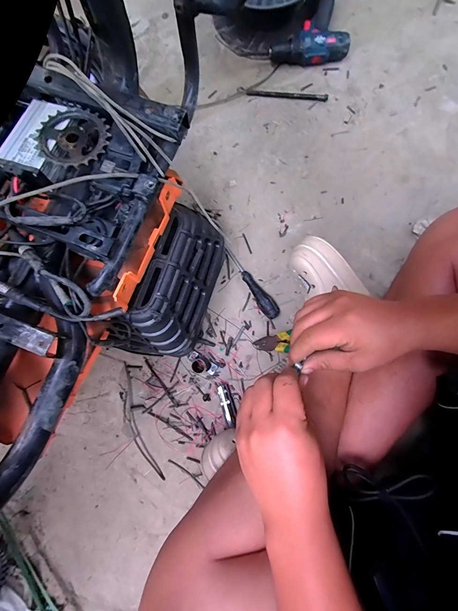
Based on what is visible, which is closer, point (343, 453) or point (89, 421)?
point (343, 453)

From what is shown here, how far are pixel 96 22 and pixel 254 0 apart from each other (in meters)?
0.493

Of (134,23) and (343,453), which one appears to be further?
(134,23)

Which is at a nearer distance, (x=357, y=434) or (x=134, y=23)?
(x=357, y=434)

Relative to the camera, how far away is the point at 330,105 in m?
0.676

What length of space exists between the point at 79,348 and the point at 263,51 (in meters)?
0.797

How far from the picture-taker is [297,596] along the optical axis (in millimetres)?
226

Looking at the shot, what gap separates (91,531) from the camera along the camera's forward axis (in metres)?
0.537

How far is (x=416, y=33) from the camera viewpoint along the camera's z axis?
0.721 meters

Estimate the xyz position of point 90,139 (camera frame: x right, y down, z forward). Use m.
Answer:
(-0.174, -0.209, 0.357)

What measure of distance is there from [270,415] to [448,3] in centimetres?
112.9

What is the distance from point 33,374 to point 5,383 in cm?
3.5

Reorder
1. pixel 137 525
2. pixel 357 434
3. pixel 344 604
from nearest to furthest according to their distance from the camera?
pixel 344 604 → pixel 357 434 → pixel 137 525

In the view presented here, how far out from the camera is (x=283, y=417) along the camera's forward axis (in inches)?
9.33

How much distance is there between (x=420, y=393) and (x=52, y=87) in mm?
638

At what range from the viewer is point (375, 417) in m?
0.416

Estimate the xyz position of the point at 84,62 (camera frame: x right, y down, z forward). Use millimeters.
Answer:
(-182, -306, 357)

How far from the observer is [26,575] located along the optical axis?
0.518m

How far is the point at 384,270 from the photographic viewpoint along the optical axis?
602 millimetres

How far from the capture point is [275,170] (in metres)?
0.653

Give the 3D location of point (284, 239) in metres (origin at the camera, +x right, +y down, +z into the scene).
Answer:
(0.120, -0.144, 0.622)

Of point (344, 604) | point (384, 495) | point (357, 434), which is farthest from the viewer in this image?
point (357, 434)

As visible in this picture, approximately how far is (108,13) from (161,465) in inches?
26.62
